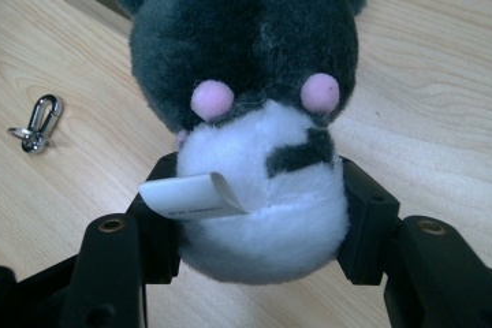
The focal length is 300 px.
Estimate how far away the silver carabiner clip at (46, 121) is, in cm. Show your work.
Physical span ≈ 4.1 cm
Opposite edges: (21, 145), (62, 106)
Span in the image = sqrt((62 - 21)^2 + (145 - 106)^2) = 57 px
Distance from the camera = focal length * physical span / span in the image = 300 * 4.1 / 57 = 21.6 cm
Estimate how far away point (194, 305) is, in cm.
18.3
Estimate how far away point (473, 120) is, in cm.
17.4
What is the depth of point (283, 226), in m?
0.074
